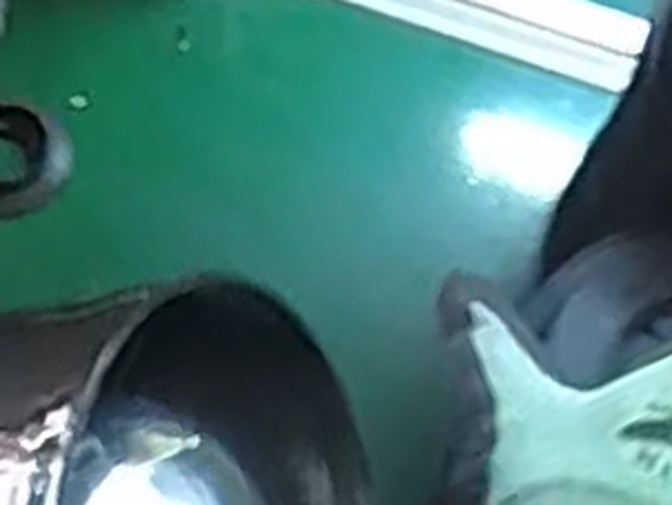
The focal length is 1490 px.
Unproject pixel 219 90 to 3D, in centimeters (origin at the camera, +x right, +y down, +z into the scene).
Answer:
(-5.6, -7.8, 71.1)

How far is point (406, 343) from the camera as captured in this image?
690 millimetres

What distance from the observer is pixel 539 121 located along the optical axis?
0.703 metres

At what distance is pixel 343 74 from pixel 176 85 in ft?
0.264

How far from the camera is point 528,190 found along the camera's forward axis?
0.702 m

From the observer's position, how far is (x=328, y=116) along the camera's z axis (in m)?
0.711

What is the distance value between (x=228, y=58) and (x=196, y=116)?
0.033m

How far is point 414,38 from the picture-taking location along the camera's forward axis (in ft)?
2.379

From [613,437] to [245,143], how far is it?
1.082 feet

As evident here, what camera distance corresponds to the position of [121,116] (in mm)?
704

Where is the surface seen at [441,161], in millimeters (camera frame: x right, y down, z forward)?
(50, -43, 706)

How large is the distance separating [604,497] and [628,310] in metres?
0.109

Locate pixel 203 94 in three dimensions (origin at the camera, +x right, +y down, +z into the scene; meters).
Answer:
(-0.063, -0.076, 0.710)

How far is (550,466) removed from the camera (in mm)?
418

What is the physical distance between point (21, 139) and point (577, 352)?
12.45 inches

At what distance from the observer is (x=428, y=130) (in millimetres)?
708

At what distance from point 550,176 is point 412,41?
0.095 m

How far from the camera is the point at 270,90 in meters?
0.713
